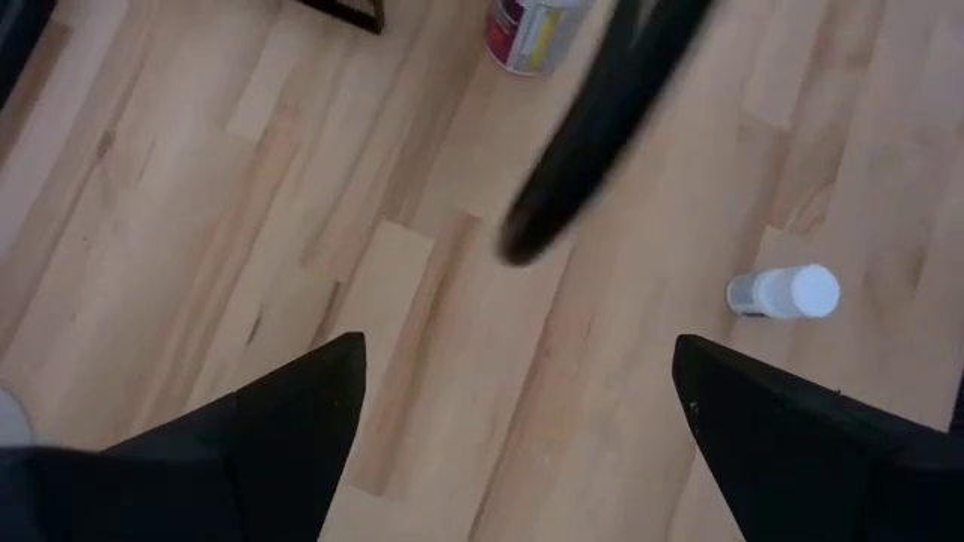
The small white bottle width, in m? In reality, the small white bottle is 0.033 m wide.
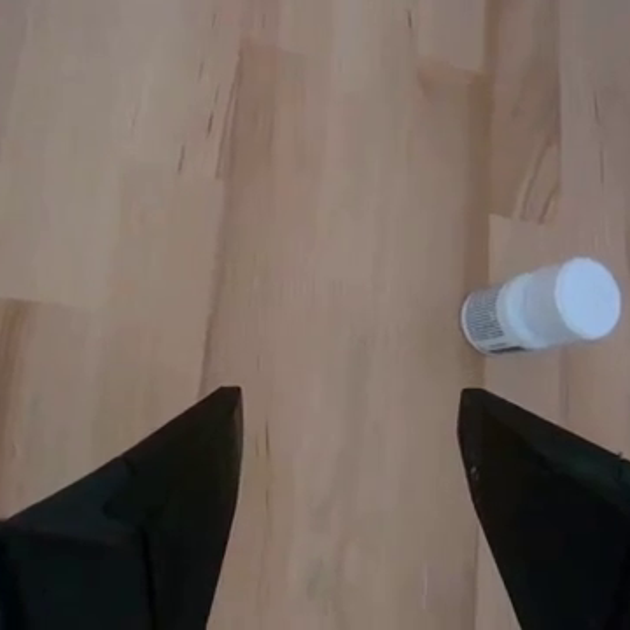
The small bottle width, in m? In reality, the small bottle is 0.032 m wide.
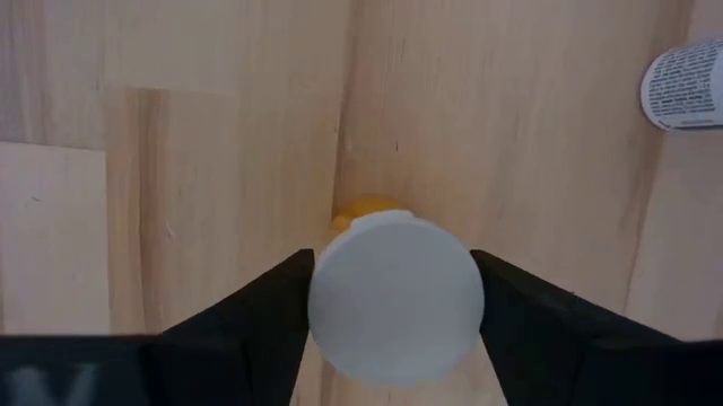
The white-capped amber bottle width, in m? In reality, the white-capped amber bottle is 0.043 m wide.
